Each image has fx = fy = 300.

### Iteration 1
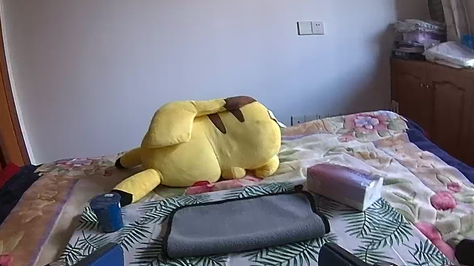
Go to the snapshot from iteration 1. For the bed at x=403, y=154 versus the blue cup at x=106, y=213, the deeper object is the bed.
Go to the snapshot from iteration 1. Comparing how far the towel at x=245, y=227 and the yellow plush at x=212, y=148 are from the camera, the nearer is the towel.

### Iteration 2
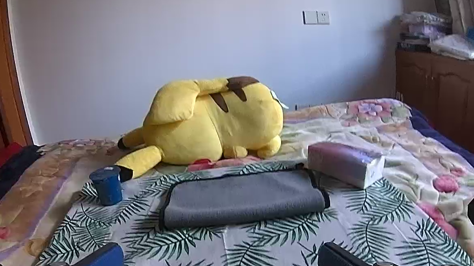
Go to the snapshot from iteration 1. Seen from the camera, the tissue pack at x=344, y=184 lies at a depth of 59.7 centimetres.
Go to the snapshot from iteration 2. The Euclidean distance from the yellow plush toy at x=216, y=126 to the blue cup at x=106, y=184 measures 34.6 centimetres.
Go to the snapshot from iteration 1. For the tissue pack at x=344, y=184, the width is 7.8 centimetres.
